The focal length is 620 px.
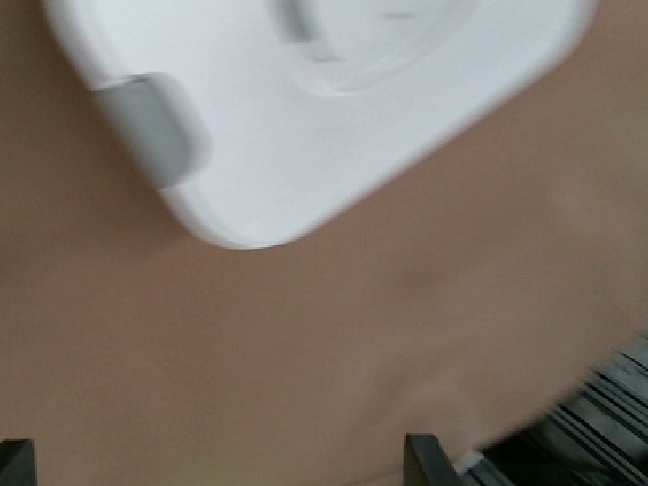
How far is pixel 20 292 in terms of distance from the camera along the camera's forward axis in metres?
0.490

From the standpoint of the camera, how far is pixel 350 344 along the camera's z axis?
69.4cm

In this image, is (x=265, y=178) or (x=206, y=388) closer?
(x=265, y=178)

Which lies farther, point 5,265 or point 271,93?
point 5,265

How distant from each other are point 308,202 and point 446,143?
0.283 m

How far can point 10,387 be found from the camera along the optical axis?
520mm

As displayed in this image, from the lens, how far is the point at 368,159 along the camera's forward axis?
0.414 m

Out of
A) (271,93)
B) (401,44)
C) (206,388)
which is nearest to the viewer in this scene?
(271,93)

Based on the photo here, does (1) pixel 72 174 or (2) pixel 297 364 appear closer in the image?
(1) pixel 72 174

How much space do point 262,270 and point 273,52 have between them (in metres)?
0.284

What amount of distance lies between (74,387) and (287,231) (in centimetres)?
28.4

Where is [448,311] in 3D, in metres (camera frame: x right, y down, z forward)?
(0.144, 0.080, 0.751)

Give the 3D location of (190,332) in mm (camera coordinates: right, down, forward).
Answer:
(-128, 85, 587)

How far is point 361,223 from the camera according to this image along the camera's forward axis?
0.633 meters

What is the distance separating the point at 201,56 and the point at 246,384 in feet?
1.315

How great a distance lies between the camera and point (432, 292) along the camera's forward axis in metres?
0.724

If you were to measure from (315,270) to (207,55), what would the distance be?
1.076 feet

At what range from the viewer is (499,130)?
67.2 centimetres

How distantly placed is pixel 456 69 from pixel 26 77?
1.000ft

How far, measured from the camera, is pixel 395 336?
0.724m

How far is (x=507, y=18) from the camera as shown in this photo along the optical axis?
0.432 m

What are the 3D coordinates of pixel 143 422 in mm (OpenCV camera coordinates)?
(-178, 176, 604)

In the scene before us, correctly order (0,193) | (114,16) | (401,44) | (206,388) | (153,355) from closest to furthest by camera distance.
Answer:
(114,16) < (401,44) < (0,193) < (153,355) < (206,388)
